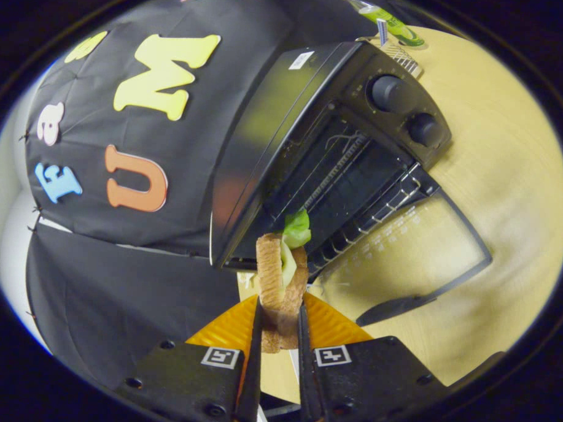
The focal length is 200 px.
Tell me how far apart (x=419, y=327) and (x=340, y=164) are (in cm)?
29.1

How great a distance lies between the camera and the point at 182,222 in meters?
0.74

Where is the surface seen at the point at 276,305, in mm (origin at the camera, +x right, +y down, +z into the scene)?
(-3, 70, 113)

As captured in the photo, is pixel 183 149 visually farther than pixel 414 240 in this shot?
Yes

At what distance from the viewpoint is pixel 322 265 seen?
0.29 meters

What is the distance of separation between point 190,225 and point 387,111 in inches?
31.52

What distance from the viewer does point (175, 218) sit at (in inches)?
28.36

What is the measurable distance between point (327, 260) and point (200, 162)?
52.2 cm

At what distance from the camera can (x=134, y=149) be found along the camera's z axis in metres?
0.51

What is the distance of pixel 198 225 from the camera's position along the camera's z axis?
2.492ft

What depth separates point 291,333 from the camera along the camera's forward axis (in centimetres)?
10.6

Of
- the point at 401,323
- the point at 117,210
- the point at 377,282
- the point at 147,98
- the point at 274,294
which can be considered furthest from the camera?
the point at 117,210

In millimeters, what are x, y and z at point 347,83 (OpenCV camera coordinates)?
(47, -104, 105)

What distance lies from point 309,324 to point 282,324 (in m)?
0.03

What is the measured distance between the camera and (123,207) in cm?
64.4

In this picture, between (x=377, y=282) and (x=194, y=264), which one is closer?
(x=377, y=282)

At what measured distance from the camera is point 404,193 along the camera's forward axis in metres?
0.19
